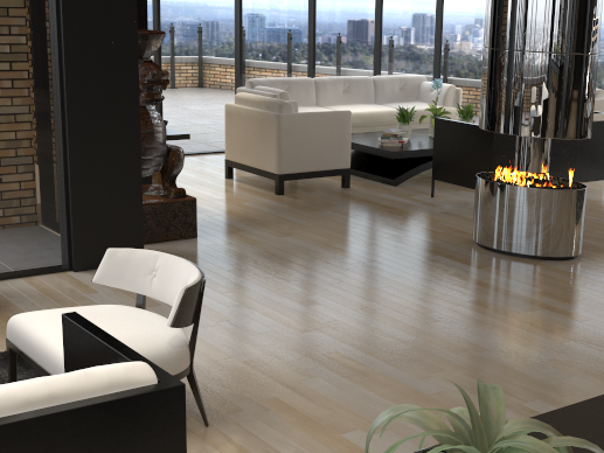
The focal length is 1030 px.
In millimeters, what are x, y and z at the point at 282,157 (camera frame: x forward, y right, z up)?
(9517, -172, 630)

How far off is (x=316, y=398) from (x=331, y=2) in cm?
839

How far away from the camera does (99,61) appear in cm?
675

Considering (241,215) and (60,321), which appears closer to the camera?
(60,321)

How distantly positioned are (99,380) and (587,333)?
142 inches

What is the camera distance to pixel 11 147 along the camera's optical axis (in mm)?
6651

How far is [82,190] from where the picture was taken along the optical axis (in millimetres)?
6847

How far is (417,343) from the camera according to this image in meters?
5.57

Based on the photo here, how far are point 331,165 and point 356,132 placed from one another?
2.08 m

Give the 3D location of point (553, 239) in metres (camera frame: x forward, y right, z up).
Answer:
(7.31, 1.81, -0.09)

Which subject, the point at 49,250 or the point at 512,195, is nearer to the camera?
the point at 49,250

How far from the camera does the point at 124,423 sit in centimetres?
289

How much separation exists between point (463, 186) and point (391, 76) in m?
3.84

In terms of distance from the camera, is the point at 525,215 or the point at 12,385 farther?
the point at 525,215

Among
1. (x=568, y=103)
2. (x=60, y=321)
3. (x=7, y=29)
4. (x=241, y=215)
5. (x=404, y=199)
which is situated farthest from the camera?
(x=404, y=199)

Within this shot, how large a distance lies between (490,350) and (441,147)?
423 cm

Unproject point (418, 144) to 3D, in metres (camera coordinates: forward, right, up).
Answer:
(10.56, 1.20, 0.85)

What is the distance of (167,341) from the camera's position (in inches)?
170

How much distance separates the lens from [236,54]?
11.9 m

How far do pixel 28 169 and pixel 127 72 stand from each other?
878mm

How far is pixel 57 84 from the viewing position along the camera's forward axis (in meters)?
6.71

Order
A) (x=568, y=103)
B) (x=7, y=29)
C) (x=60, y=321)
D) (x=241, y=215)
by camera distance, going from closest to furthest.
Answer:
(x=60, y=321) < (x=7, y=29) < (x=568, y=103) < (x=241, y=215)

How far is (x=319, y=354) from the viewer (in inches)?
213
